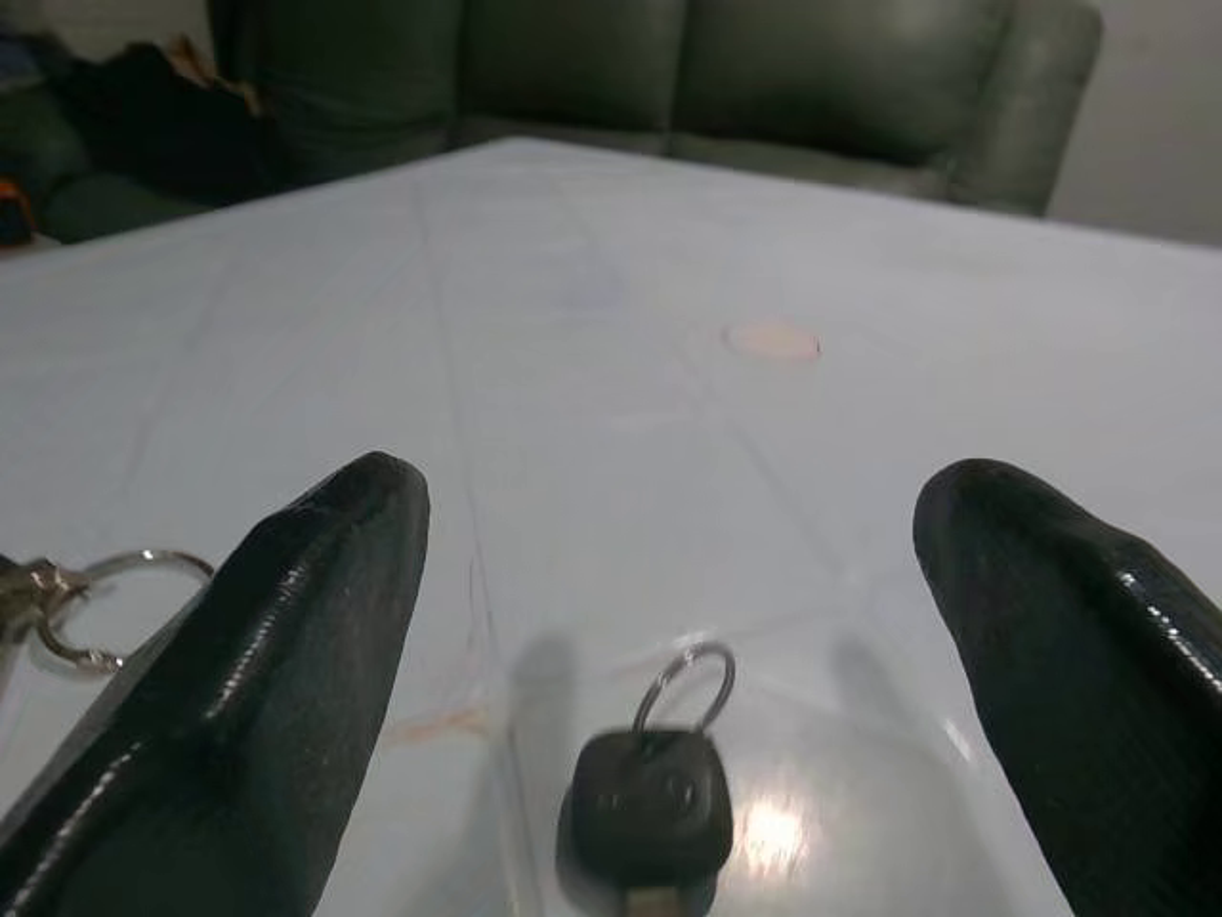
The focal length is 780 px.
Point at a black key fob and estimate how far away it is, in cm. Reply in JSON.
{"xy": [650, 805], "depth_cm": 14.7}
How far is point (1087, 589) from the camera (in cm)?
7.0
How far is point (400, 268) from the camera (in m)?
0.445
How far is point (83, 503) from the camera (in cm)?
23.7
